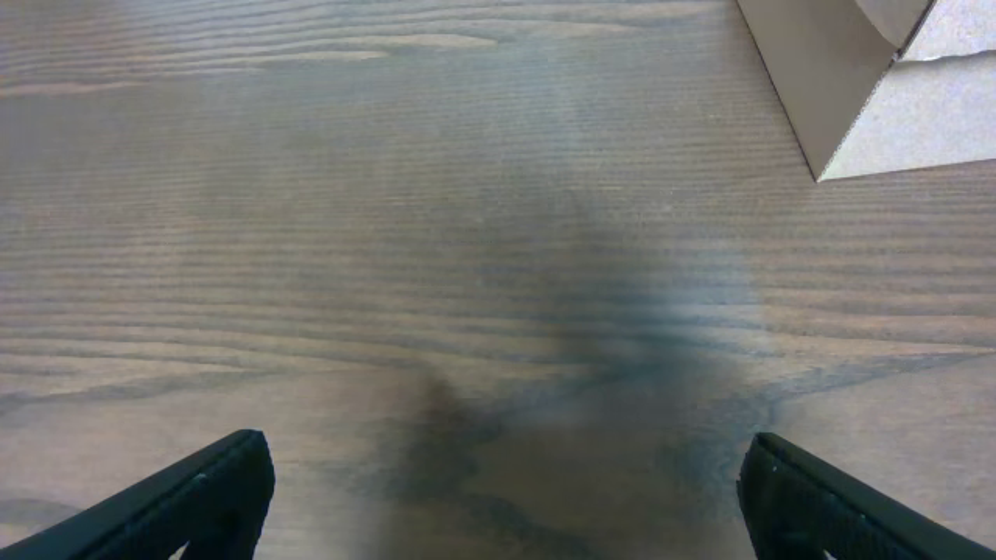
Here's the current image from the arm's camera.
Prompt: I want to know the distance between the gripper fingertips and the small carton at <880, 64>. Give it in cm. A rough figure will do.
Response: 17 cm

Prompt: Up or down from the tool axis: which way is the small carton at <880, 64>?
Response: up

